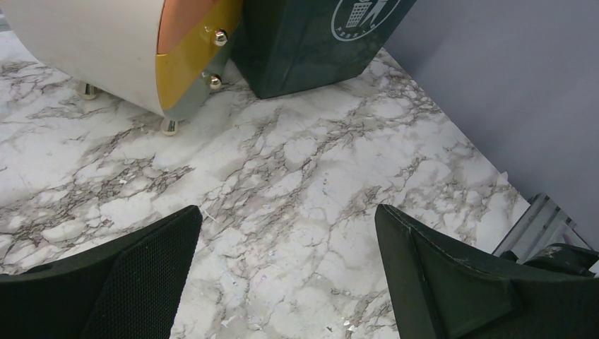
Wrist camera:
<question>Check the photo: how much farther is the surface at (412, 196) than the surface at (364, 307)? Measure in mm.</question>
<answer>About 126 mm</answer>
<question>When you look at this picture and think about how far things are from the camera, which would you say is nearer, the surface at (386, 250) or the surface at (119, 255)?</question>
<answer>The surface at (119, 255)</answer>
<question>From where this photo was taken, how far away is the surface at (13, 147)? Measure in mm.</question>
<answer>About 377 mm</answer>
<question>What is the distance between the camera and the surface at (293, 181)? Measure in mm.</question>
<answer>About 482 mm</answer>
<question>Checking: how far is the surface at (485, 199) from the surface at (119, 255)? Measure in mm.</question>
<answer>About 664 mm</answer>
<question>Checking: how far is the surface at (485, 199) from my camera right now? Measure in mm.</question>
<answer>About 603 mm</answer>
